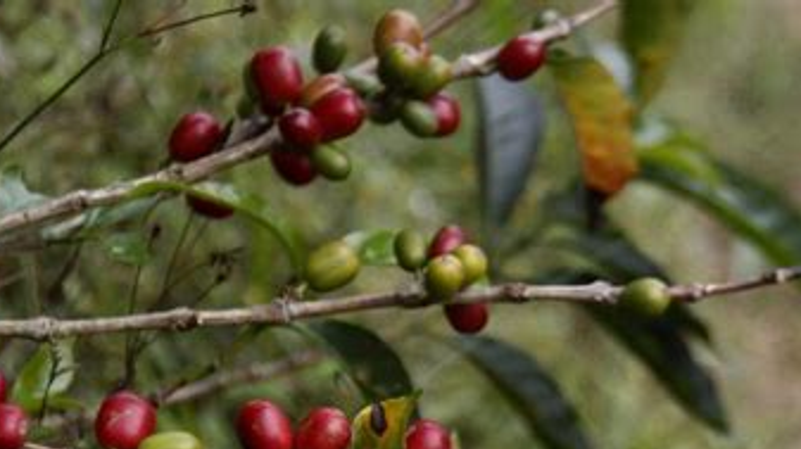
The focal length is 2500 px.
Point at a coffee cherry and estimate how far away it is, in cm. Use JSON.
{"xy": [276, 79], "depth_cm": 65.8}
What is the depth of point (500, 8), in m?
0.783
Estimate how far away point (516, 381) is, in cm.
82.0
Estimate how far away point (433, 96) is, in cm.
68.0
